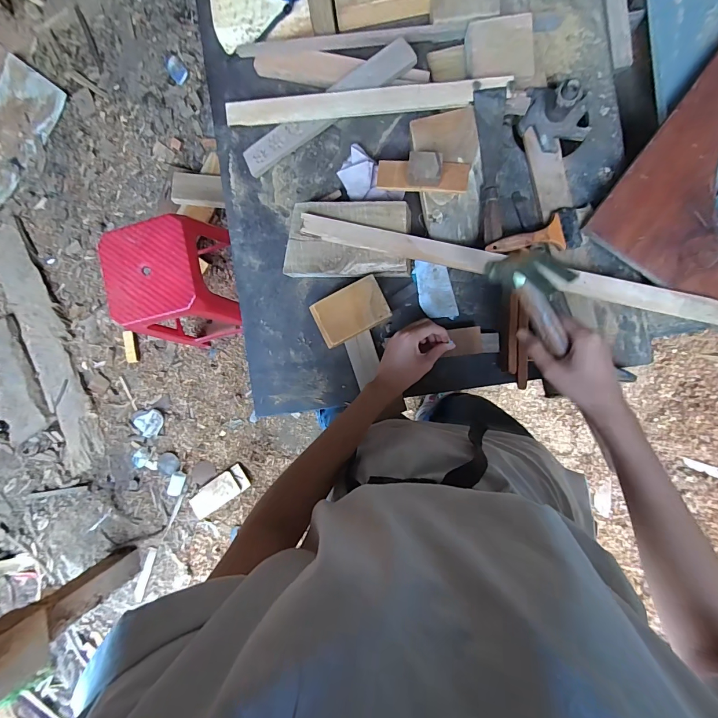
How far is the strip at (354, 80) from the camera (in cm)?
56.9
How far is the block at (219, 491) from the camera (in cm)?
140.8
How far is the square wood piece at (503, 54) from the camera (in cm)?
53.4
